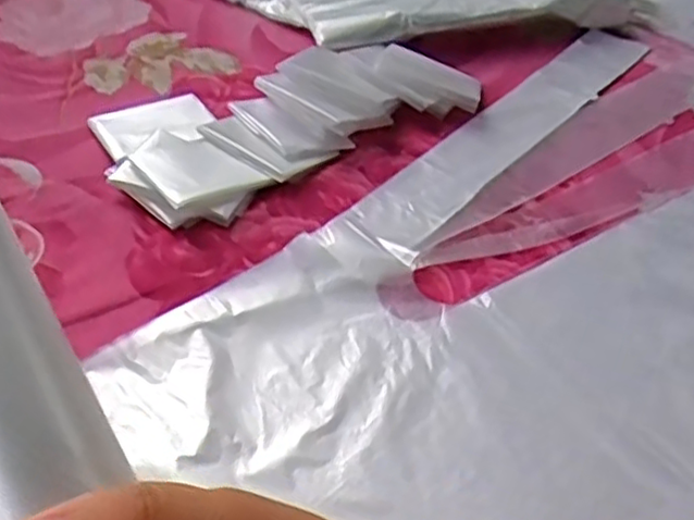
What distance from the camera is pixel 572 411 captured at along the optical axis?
38.7 cm

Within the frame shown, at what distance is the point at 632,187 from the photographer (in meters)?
0.528

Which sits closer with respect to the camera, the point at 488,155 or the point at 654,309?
the point at 654,309

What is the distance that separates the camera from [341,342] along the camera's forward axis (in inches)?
16.14

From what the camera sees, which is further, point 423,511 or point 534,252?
point 534,252

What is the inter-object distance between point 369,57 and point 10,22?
31.6cm

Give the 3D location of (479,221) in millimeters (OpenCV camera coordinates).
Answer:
(89, -26, 486)

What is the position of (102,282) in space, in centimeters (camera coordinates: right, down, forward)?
(-14.4, 1.3, 42.7)

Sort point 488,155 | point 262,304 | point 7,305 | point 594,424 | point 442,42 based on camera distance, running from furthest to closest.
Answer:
point 442,42 → point 488,155 → point 262,304 → point 594,424 → point 7,305

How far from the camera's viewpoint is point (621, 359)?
413 millimetres

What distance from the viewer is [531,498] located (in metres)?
0.350

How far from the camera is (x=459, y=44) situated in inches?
24.47

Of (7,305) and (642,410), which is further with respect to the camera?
(642,410)

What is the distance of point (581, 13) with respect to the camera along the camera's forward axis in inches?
26.87

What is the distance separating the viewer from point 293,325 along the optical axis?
416 millimetres

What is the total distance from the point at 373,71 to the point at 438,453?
0.318m

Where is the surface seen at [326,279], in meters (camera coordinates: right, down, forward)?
(-0.012, 0.011, 0.437)

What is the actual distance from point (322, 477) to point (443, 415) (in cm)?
7.3

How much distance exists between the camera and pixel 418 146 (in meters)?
0.545

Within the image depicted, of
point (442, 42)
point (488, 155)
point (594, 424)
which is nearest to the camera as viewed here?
point (594, 424)

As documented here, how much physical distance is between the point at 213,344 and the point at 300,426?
0.069 meters

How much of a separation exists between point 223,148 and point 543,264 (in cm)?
23.0

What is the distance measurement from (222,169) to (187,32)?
0.208 meters
